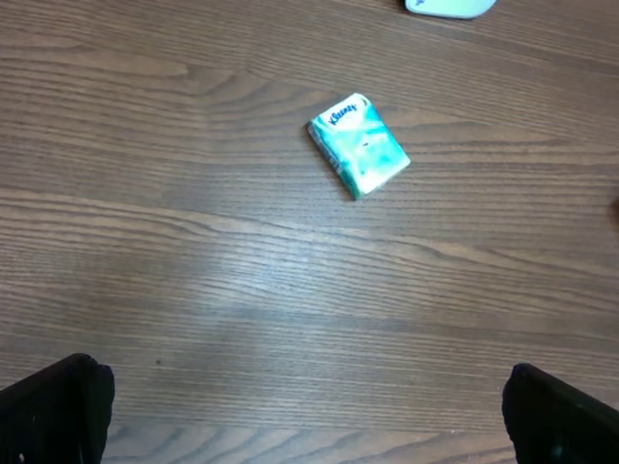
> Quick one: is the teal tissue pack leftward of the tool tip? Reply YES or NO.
NO.
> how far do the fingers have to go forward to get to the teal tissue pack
260 mm more.
